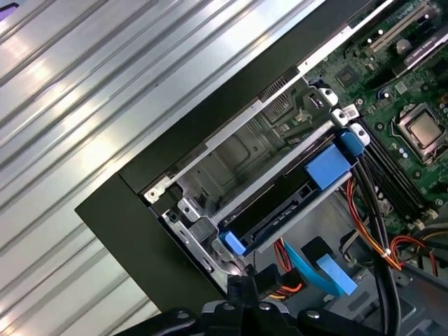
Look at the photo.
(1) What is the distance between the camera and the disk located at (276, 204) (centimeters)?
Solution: 19 cm, roughly.
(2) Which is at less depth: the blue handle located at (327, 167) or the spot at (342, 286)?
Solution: The closer one is the spot at (342, 286).
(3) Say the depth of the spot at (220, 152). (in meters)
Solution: Somewhere near 0.34 m.
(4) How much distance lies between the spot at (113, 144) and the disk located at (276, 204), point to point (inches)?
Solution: They're about 9 in apart.
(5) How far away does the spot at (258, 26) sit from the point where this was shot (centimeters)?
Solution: The camera is 35 cm from the spot at (258, 26).
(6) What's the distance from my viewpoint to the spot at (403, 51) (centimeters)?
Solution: Around 33 cm.
